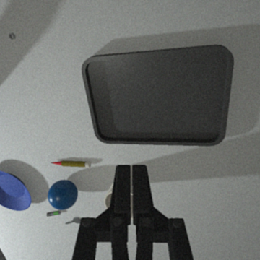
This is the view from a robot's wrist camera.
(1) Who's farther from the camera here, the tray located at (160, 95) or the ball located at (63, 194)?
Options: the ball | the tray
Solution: the ball
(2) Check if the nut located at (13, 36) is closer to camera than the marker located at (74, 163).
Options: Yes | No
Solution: Yes
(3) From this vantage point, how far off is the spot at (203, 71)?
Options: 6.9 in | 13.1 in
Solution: 13.1 in
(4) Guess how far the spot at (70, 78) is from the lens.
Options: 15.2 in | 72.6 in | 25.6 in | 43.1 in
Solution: 15.2 in
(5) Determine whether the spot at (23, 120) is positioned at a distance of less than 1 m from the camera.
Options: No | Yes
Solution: Yes
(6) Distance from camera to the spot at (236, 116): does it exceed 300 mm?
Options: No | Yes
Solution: Yes
